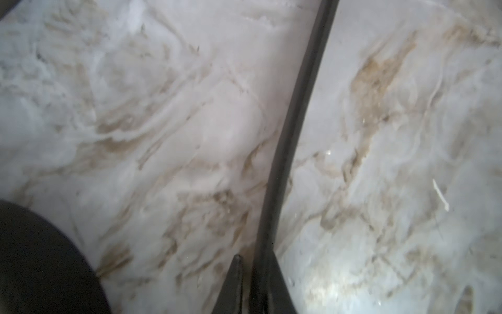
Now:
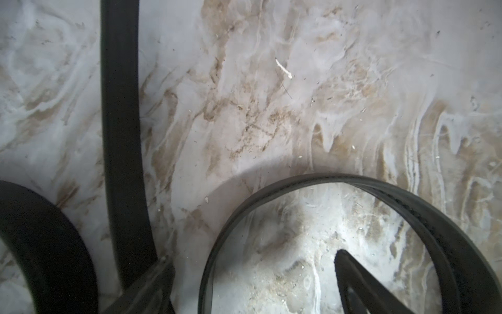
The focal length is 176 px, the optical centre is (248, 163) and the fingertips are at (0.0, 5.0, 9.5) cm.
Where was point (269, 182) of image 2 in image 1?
out of view
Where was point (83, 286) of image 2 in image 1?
out of view
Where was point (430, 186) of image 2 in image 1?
out of view
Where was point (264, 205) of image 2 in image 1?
out of view
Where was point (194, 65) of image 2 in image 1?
[325, 150]
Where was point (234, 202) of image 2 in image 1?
out of view
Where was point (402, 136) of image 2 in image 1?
out of view
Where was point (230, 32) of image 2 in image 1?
[382, 122]
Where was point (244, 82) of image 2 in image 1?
[385, 195]
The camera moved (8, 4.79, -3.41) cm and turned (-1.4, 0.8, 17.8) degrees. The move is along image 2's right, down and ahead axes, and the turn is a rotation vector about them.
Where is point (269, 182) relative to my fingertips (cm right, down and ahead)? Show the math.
Match in image 1: out of view, so can't triangulate
Estimated depth ≈ 12.9 cm
Right of the camera = (x - centre x) · depth / focal length = (269 - 248) · 12.9 / 176 = 1.5 cm
Down from the camera = (y - centre y) · depth / focal length = (182 - 163) · 12.9 / 176 = 1.4 cm
Offset = (right, down, depth) - fingertips = (1.5, 1.4, 12.9) - (0.0, 5.0, 9.5) = (1.5, -3.6, 3.4) cm
Would closing now pinch that exact spot? no
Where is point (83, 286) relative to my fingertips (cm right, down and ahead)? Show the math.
Match in image 1: out of view, so can't triangulate
Estimated depth ≈ 11.9 cm
Right of the camera ≈ -11.2 cm
Down from the camera ≈ 7.8 cm
Offset = (right, down, depth) - fingertips = (-11.2, 7.8, 11.9) - (0.0, 5.0, 9.5) = (-11.2, 2.8, 2.4) cm
Would closing now pinch that exact spot? no
